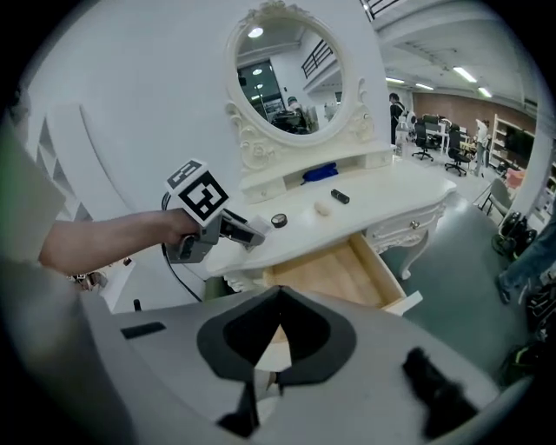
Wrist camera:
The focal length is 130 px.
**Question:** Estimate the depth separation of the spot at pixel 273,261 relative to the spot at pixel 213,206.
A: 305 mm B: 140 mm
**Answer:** B

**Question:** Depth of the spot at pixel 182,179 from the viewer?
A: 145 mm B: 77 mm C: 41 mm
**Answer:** A

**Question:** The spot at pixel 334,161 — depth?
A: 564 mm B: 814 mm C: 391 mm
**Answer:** A

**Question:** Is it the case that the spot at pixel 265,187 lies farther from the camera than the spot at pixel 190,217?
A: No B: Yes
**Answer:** B

